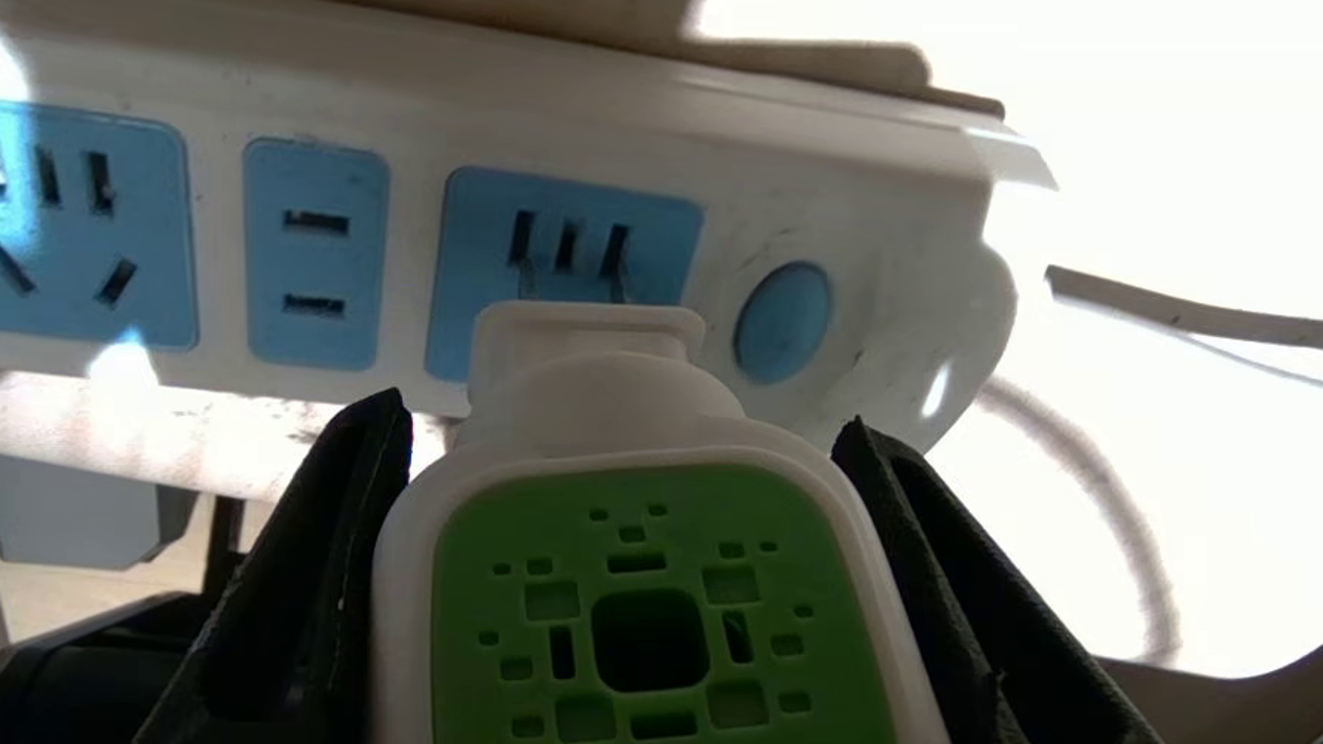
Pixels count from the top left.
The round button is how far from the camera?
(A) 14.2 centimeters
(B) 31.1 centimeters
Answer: (A)
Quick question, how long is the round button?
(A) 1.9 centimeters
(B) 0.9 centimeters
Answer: (A)
